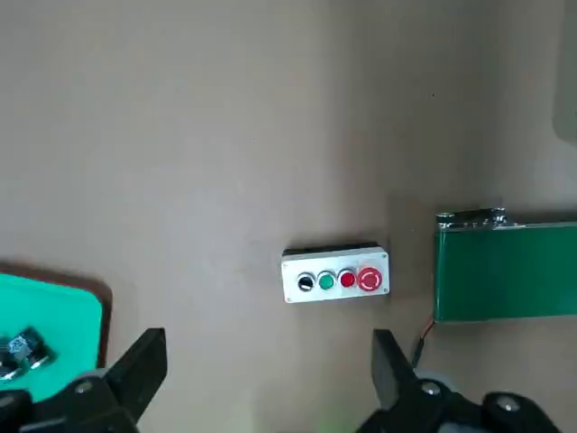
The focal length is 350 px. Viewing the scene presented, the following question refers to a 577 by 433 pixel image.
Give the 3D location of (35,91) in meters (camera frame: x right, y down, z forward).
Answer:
(-0.421, -0.215, 0.574)

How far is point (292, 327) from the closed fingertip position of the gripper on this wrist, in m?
0.51

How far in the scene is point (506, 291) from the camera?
563 mm

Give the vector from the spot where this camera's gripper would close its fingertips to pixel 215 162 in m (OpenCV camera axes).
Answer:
(-0.119, -0.150, 0.437)

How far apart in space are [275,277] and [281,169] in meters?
0.19

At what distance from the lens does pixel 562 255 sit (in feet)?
1.81

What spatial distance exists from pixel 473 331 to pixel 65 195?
0.78 metres

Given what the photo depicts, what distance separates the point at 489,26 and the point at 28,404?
69.4 centimetres

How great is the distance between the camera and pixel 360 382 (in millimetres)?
668

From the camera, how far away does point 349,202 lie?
60.2cm

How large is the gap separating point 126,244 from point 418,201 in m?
0.52

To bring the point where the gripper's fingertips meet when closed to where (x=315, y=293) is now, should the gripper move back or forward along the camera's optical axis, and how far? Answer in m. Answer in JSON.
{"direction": "forward", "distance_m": 0.404}

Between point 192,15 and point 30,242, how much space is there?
485 mm

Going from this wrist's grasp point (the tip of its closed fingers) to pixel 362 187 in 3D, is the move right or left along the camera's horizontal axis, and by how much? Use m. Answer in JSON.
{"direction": "right", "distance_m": 0.133}

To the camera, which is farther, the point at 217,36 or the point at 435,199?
the point at 435,199

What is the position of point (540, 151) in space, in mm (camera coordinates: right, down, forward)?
(421, -118, 582)

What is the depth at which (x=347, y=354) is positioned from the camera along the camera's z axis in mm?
658

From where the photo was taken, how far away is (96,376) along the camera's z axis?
0.10 m

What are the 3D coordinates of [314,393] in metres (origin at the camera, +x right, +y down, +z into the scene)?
(0.047, 0.334, 0.674)

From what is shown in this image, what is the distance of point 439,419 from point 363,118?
0.54 metres

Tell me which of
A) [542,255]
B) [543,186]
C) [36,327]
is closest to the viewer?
[542,255]

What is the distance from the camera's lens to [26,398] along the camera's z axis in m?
0.10

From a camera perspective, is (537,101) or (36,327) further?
(36,327)

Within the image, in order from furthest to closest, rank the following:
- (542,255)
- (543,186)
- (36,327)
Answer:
(36,327), (543,186), (542,255)

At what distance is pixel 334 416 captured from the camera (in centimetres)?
68.3

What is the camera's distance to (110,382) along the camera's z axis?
0.11 meters

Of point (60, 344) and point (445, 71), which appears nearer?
point (445, 71)
